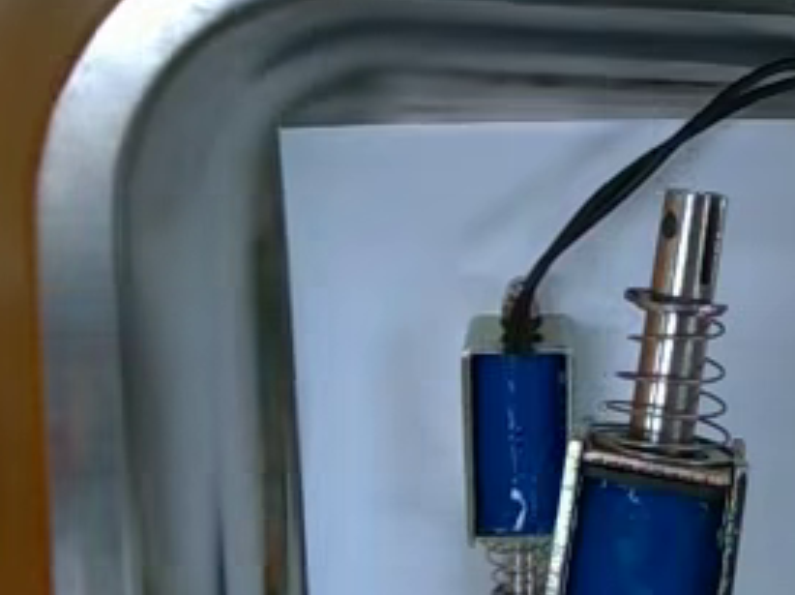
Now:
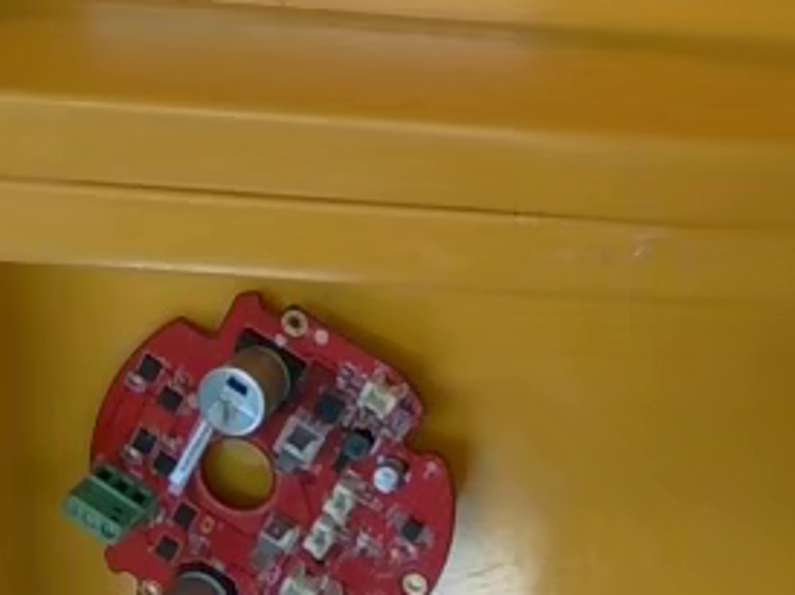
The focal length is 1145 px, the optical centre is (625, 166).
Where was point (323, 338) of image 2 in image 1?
out of view
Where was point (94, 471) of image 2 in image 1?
out of view
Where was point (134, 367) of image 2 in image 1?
out of view
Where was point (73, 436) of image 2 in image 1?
out of view
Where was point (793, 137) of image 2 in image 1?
out of view
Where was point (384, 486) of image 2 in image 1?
out of view
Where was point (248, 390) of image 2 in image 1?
out of view
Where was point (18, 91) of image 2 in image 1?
out of view
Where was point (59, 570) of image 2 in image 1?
out of view
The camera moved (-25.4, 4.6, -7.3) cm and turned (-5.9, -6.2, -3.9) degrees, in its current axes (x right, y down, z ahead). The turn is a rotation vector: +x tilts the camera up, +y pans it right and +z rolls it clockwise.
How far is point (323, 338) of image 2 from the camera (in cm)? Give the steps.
In image 1: out of view, so can't triangulate
Estimated depth ≈ 26.1 cm
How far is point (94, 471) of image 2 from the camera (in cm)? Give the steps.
In image 1: out of view, so can't triangulate
Estimated depth ≈ 27.2 cm
